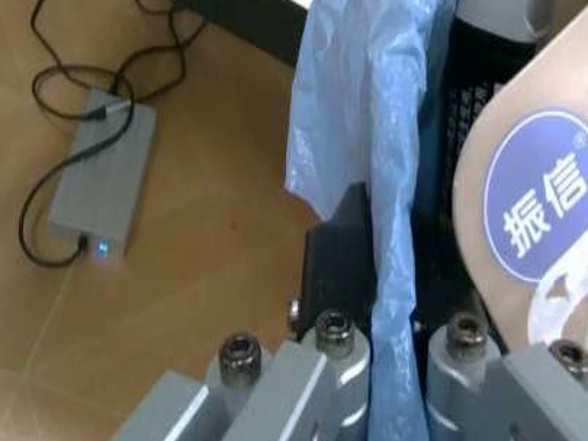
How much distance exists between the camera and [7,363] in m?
0.84

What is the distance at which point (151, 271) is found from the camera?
0.97 m

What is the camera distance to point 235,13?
24.1 cm

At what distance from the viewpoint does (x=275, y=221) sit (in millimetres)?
1090

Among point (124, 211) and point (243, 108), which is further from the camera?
point (243, 108)

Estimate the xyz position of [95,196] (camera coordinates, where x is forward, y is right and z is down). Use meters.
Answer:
(0.953, -0.382, -0.035)

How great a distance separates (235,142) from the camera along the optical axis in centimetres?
114.1

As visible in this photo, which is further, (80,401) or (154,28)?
(154,28)

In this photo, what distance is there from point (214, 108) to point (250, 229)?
259 millimetres

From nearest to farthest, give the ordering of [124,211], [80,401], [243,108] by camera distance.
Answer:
[80,401]
[124,211]
[243,108]

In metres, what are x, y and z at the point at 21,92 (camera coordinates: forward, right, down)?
(1.030, -0.564, -0.201)

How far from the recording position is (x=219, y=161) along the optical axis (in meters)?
1.11

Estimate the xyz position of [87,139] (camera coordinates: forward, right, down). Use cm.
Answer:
(99.2, -41.3, -12.2)

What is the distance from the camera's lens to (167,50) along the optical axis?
1185mm

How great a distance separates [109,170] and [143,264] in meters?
0.16

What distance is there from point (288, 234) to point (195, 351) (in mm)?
287

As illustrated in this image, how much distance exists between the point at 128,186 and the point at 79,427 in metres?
0.35

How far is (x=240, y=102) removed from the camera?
1.19 metres

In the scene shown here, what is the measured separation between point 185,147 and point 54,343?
15.89 inches

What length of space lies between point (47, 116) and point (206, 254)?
39.5 centimetres

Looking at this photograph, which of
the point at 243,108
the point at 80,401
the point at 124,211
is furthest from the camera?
the point at 243,108

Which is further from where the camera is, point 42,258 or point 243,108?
point 243,108

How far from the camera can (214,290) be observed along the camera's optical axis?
991 millimetres
